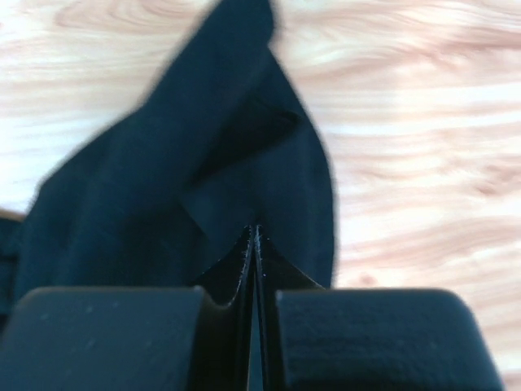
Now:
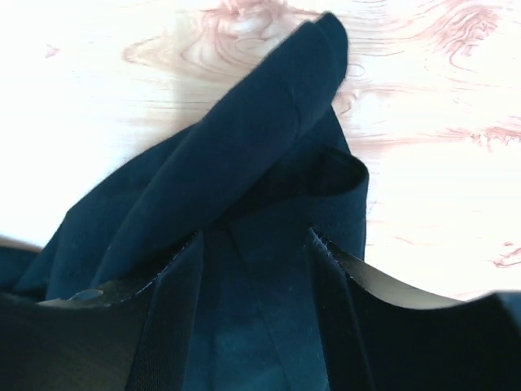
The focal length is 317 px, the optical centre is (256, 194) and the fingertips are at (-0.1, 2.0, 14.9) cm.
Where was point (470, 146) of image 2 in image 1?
[428, 65]
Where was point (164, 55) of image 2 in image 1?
[94, 16]
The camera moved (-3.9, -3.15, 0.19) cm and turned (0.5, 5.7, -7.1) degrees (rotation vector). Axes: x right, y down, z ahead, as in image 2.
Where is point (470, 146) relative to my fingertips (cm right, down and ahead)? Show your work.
Match in image 1: (428, 65)
Lens distortion: small
Corrected for the turn = (428, 65) rotated by (-0.5, -5.7, 7.1) degrees = (402, 94)
Disparity in x = 402 - 470 = -68 px
Pixels from centre = 402 - 256 = 146 px
Depth = (focal length * move right - pixels from centre * move ahead) / disparity = (317 * (-3.9) - 146 * 0.19) / (-68) = (-1236.3 - 27.74) / (-68) = -1264.04 / (-68) = 18.6 cm
Right of the camera ~ 12.7 cm
Down from the camera ~ -2.9 cm
Offset = (right, down, depth) - fingertips = (12.7, -2.9, 18.6) - (-0.1, 2.0, 14.9) = (12.8, -4.9, 3.7) cm
Between the fingers? no
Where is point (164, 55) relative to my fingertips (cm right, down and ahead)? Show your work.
Match in image 1: (94, 16)
Lens distortion: small
Corrected for the turn = (94, 16) rotated by (-0.5, -5.7, 7.1) degrees = (78, -12)
Disparity in x = 78 - 164 = -86 px
Pixels from centre = 78 - 256 = -178 px
Depth = (focal length * move right - pixels from centre * move ahead) / disparity = (317 * (-3.9) - (-178) * 0.19) / (-86) = (-1236.3 - (-33.82)) / (-86) = -1202.48 / (-86) = 14.0 cm
Right of the camera = (x - centre x) * depth / focal length = (164 - 256) * 14.0 / 317 = -4.1 cm
Down from the camera = (y - centre y) * depth / focal length = (55 - 194) * 14.0 / 317 = -6.1 cm
Offset = (right, down, depth) - fingertips = (-4.1, -6.1, 14.0) - (-0.1, 2.0, 14.9) = (-4.0, -8.1, -0.9) cm
Between the fingers? no
